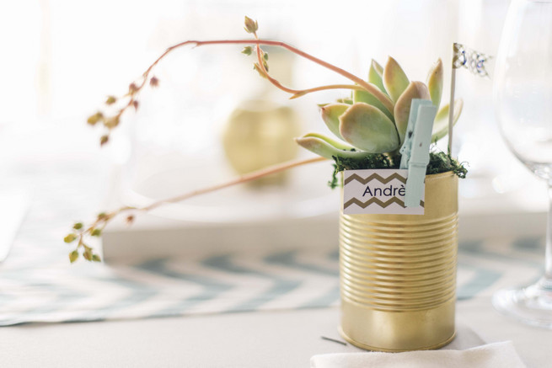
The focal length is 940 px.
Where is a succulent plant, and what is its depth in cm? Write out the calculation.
Location: (344, 118)
Edge pixels: (71, 229), (458, 101)
Size in pixels = sqrt((458 - 71)^2 + (229 - 101)^2) = 408 px
Physical size ≈ 25.2 cm
Depth = focal length * physical size / size in pixels = 940 * 25.2 / 408 = 58.1 cm
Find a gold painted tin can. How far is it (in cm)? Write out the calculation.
Location: (400, 274)
Edge pixels: (377, 349), (432, 175)
Size in pixels = sqrt((432 - 377)^2 + (349 - 175)^2) = 182 px
Physical size ≈ 11.5 cm
Depth = focal length * physical size / size in pixels = 940 * 11.5 / 182 = 59.4 cm
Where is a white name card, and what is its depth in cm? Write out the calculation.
Location: (377, 193)
Edge pixels: (343, 188), (424, 199)
Size in pixels = sqrt((424 - 343)^2 + (199 - 188)^2) = 82 px
Physical size ≈ 5.0 cm
Depth = focal length * physical size / size in pixels = 940 * 5.0 / 82 = 57.3 cm
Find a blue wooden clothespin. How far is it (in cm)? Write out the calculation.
Location: (417, 149)
Edge pixels: (410, 206), (422, 99)
Size in pixels = sqrt((422 - 410)^2 + (206 - 99)^2) = 108 px
Physical size ≈ 6.5 cm
Depth = focal length * physical size / size in pixels = 940 * 6.5 / 108 = 56.6 cm
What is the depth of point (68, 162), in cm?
108.0
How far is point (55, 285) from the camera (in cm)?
71.9
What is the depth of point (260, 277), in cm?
74.1
